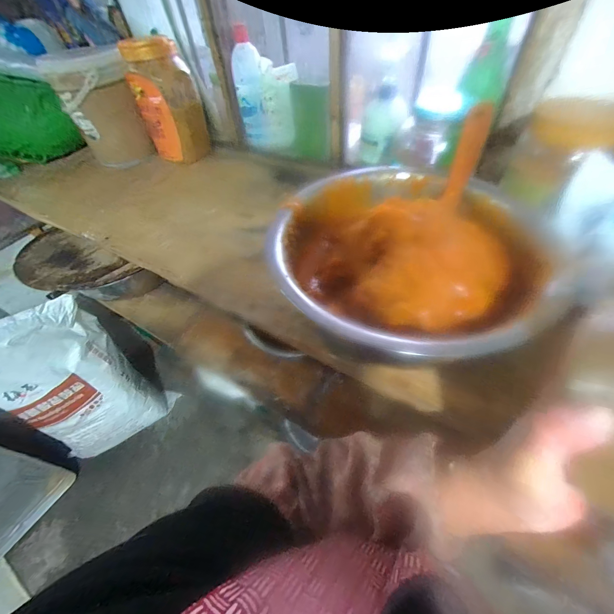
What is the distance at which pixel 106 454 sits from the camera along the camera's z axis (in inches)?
50.24

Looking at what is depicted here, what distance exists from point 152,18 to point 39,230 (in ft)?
2.801

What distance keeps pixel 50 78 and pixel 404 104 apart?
737 millimetres

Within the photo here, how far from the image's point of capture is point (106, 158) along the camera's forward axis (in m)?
0.730

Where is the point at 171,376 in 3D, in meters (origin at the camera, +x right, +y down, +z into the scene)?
(-0.740, 0.382, 1.561)

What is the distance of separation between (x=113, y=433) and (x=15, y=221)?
3.014ft

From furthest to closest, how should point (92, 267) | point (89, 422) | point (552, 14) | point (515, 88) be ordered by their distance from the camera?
point (89, 422), point (92, 267), point (515, 88), point (552, 14)

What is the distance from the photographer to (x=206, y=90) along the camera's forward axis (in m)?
0.701

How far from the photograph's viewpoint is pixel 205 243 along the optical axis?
498 millimetres

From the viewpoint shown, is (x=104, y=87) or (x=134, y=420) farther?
(x=134, y=420)

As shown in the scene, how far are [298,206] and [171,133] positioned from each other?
0.535 meters

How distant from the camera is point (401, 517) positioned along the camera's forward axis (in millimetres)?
206

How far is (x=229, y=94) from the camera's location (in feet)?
2.091

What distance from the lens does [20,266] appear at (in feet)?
2.559

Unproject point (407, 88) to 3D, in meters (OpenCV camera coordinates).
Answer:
(0.167, -0.364, 0.475)

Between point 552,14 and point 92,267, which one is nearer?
point 552,14

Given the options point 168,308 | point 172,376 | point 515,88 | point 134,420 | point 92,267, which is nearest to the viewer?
point 515,88

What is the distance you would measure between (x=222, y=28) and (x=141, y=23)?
0.941ft

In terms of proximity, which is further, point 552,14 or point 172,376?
point 172,376

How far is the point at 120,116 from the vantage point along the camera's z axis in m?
0.690

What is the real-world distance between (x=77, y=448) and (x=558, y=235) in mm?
1648

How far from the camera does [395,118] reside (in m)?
0.509

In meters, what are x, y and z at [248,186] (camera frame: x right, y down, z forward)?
(-0.132, -0.274, 0.648)
